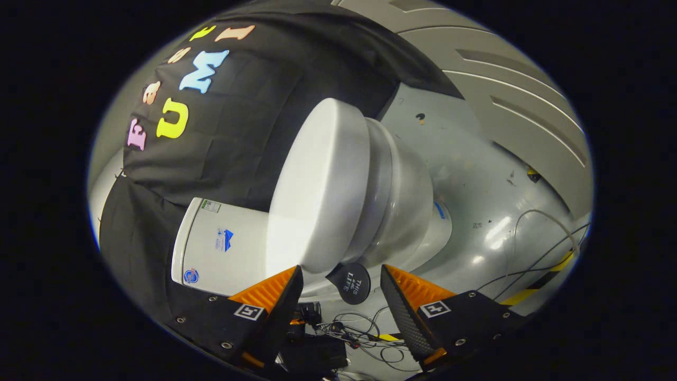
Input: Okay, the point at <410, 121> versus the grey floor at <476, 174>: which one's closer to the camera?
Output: The grey floor at <476, 174>.
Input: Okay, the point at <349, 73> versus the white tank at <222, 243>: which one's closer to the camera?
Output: The white tank at <222, 243>.
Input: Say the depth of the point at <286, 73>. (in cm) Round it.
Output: 63 centimetres.
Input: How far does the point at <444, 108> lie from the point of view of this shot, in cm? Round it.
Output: 53 centimetres.
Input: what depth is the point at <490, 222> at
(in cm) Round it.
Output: 33 centimetres.
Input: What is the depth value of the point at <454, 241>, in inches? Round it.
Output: 16 inches.
